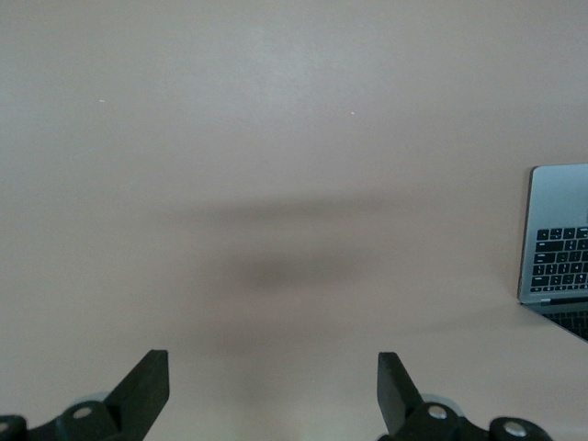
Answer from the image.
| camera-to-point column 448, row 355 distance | 56.6 cm. |
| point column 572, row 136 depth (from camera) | 48.3 cm. |
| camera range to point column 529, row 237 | 51.4 cm. |
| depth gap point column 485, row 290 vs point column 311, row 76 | 8.2 cm. |
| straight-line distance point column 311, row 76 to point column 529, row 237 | 38.6 cm. |
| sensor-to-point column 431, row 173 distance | 49.2 cm. |
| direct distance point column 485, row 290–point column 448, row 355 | 12.0 cm. |
